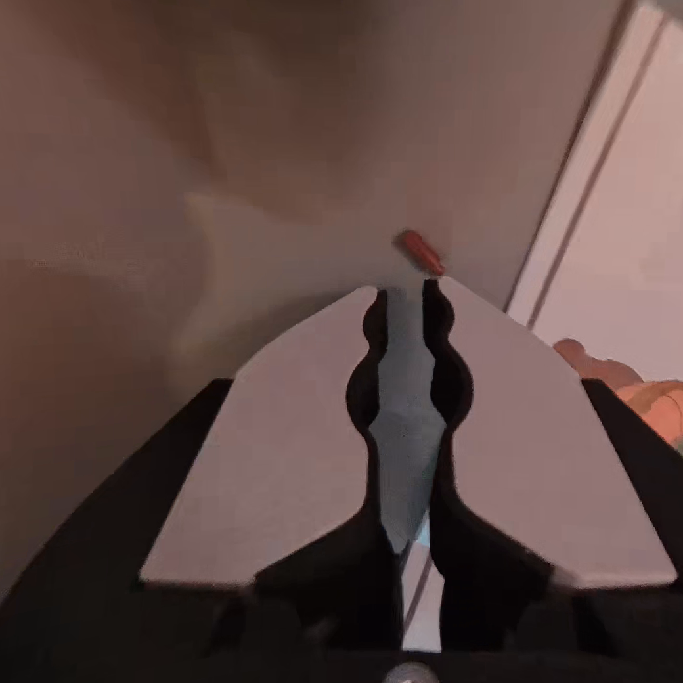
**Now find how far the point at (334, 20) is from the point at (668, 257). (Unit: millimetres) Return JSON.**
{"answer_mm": 117}

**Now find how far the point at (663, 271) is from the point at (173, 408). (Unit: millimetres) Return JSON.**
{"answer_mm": 158}

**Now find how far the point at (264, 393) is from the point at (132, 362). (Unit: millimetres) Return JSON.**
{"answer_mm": 101}

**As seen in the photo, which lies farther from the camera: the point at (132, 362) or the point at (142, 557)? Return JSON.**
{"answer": "point at (132, 362)"}

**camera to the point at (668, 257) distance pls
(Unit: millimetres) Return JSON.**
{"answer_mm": 142}

